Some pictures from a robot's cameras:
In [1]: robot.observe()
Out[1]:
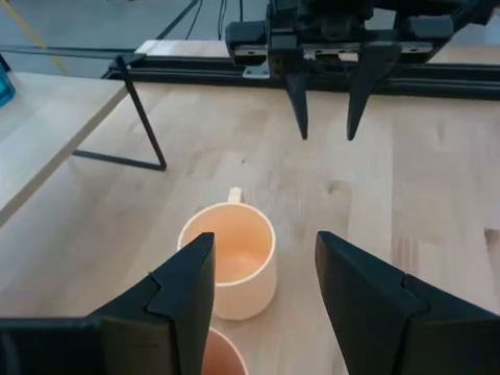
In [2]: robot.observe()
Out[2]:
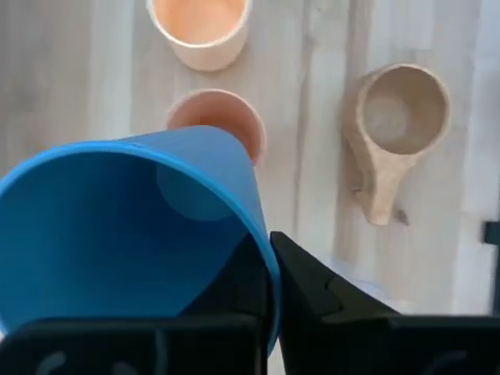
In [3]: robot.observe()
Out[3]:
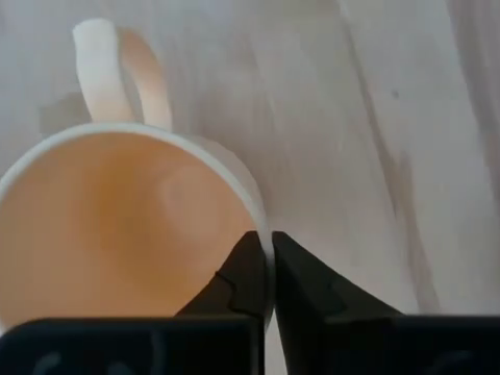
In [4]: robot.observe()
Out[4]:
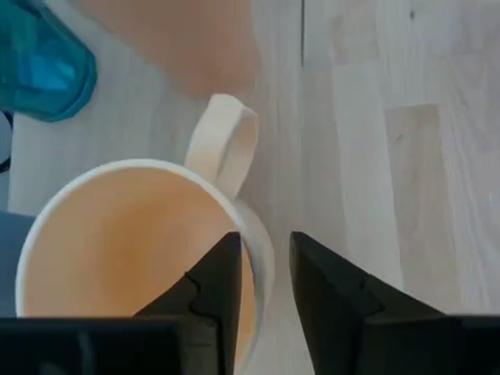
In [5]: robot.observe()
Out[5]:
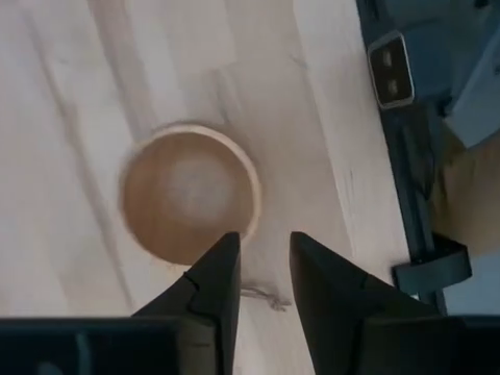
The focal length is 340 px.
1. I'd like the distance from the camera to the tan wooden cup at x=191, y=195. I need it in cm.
Roughly 26.0 centimeters
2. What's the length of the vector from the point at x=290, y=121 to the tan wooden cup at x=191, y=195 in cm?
Roughly 9.4 centimeters
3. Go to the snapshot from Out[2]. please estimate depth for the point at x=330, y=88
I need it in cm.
Roughly 37.4 centimeters
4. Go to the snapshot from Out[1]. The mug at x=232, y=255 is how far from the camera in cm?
Roughly 36.4 centimeters
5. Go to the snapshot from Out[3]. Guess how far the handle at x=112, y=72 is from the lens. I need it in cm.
Roughly 10.0 centimeters
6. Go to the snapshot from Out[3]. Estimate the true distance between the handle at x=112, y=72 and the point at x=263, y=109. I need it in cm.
Roughly 9.3 centimeters
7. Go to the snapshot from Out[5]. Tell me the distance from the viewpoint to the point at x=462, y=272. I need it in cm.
Roughly 27.0 centimeters
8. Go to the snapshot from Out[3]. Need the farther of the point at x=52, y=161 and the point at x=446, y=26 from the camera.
The point at x=446, y=26
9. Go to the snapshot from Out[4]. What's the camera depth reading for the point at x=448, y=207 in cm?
Roughly 31.2 centimeters
